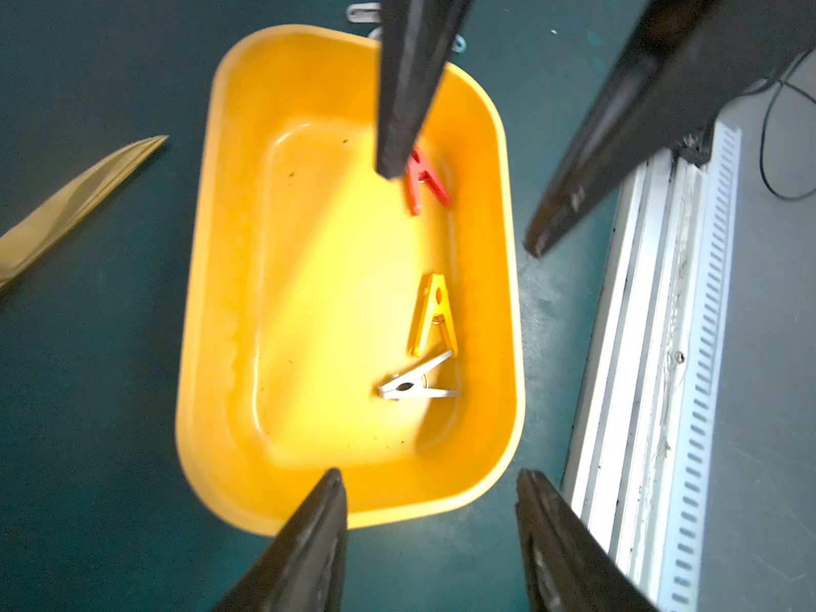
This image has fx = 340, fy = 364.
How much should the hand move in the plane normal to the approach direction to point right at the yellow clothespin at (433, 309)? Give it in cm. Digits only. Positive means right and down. -0.3, 2.8
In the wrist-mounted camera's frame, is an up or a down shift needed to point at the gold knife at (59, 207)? up
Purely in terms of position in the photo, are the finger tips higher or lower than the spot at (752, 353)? lower
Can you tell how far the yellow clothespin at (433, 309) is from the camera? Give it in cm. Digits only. 24.3
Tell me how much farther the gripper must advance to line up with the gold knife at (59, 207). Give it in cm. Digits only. 13.1
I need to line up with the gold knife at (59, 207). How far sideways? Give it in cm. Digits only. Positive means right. -21.3
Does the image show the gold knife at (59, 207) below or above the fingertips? above
